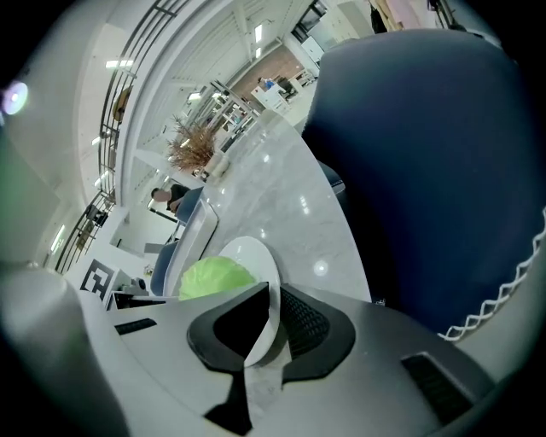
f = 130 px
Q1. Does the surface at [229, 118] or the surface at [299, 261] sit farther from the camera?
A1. The surface at [229, 118] is more distant.

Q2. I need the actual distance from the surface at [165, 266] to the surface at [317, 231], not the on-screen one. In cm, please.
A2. ~78.3 cm

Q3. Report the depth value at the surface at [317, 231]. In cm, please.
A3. The surface at [317, 231] sits about 10.7 cm away.

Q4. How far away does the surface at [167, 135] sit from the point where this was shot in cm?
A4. Roughly 174.8 cm from the viewpoint.

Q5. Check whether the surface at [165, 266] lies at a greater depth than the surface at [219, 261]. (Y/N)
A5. Y

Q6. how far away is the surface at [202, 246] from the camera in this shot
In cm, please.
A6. About 27.1 cm.

